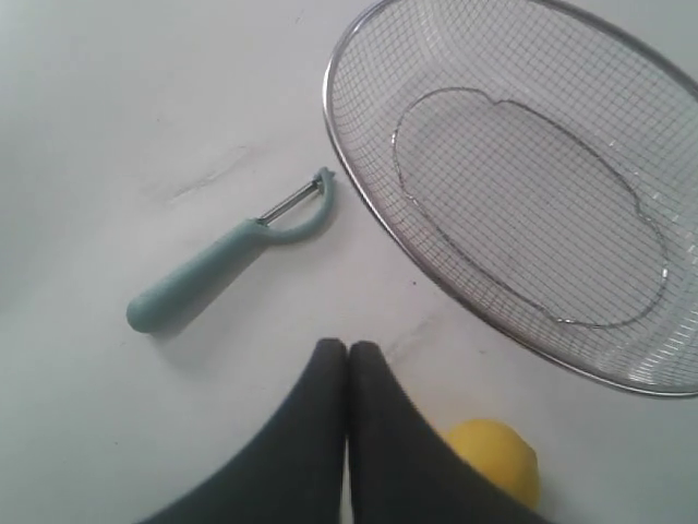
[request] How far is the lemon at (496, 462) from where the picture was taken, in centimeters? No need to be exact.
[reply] The lemon at (496, 462) sits about 27 cm away.
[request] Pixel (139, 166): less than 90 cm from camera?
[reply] yep
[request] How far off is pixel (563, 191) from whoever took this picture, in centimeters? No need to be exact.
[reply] 38 cm from the camera.
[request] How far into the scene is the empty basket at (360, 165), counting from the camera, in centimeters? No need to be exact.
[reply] 34 cm.
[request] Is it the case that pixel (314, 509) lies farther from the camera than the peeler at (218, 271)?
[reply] nope
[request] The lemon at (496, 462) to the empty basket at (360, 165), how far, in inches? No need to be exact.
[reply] About 7 in.
